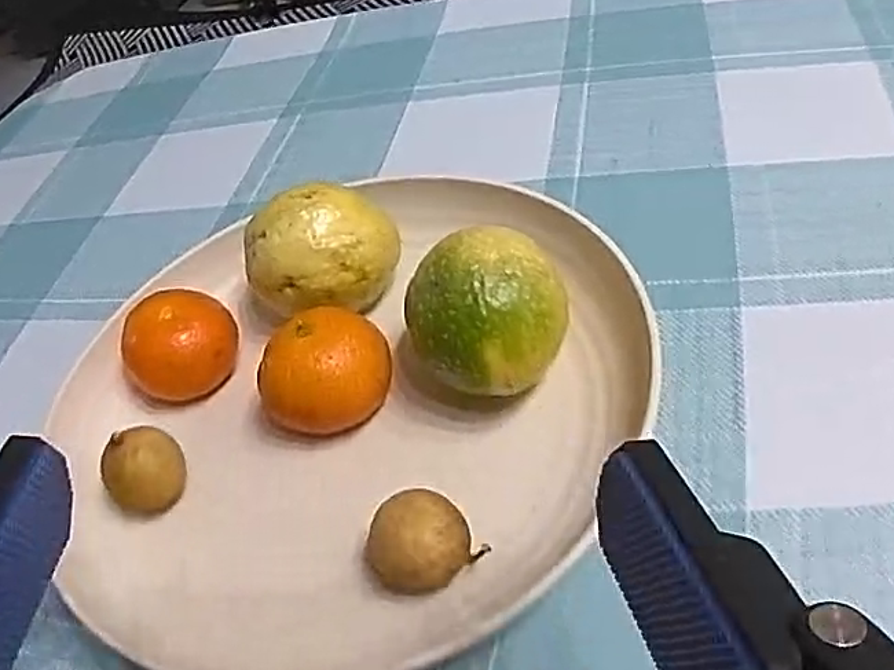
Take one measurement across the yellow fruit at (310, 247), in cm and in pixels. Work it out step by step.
Actual size ≈ 5.2 cm
Edge pixels: (243, 250), (399, 245)
Size in the image = √((399 - 243)² + (250 - 245)²) = 156 px
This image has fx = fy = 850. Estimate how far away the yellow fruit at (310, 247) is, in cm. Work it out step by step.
Distance from the camera = focal length × actual size / size in the image = 850 × 5.2 / 156 = 28.3 cm
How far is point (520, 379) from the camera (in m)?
0.226
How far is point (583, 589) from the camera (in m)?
0.196
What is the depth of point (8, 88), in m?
2.112
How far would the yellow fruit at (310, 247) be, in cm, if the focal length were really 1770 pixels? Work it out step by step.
Distance from the camera = focal length × actual size / size in the image = 1770 × 5.2 / 156 = 59.0 cm
